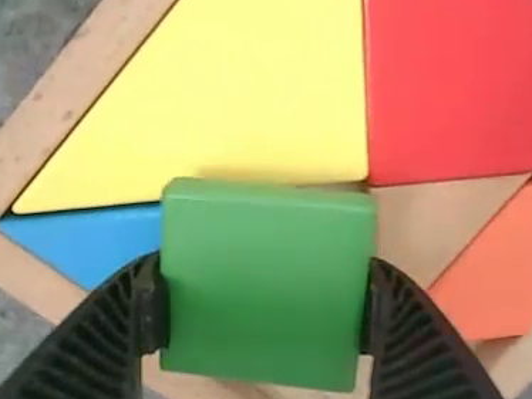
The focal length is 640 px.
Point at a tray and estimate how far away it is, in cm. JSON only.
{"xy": [111, 48], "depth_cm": 11.9}
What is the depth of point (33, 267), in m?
0.13
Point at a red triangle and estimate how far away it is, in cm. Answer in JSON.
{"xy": [472, 48], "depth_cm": 12.5}
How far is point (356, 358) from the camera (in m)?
0.12
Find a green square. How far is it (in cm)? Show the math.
Position in the image: (266, 263)
Edges: (165, 278), (368, 290)
Size in pixels = √((368 - 165)² + (290 - 278)²) = 203 px
Physical size ≈ 3.6 cm
Depth = focal length × physical size / size in pixels = 640 × 3.6 / 203 = 11.3 cm
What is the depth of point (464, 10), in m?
0.12
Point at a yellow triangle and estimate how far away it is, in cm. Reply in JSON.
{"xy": [232, 63], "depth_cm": 12.2}
